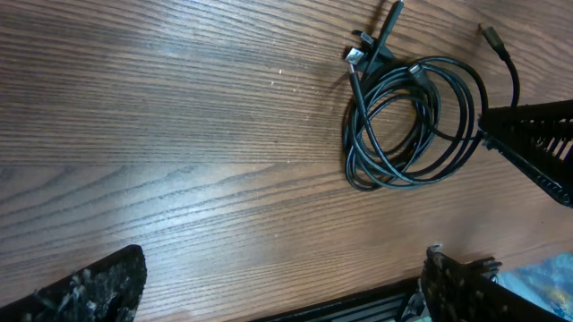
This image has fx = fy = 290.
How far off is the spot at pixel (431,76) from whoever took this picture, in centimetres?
29.1 centimetres.
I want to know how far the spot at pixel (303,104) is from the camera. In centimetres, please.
24.5 centimetres.
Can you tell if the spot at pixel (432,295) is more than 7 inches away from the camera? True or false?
False.
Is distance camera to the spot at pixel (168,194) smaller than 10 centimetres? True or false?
False.
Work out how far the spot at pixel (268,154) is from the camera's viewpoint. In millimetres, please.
253 millimetres.
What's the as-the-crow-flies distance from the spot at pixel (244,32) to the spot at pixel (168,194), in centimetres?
13.6 centimetres.
